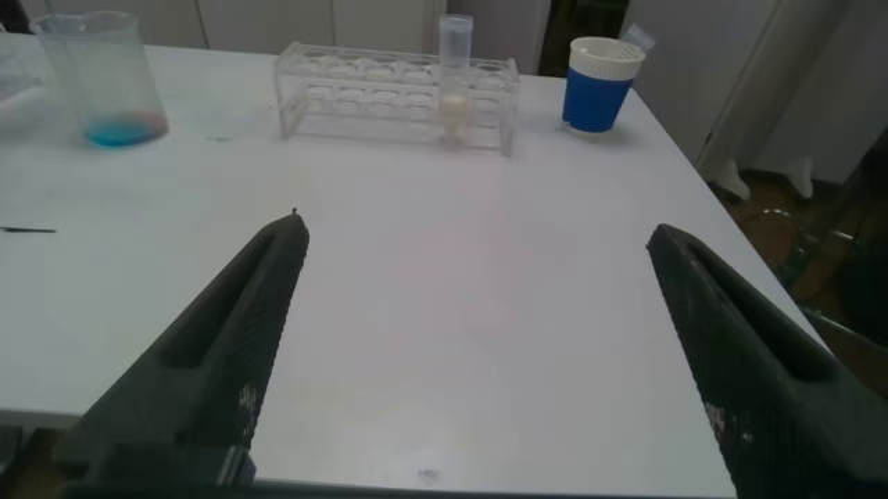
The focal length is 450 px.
The estimate for the length of the cup at <605, 57> is 10.2 centimeters.
Edge to edge, the cup at <605, 57> spans 6.3 centimeters.
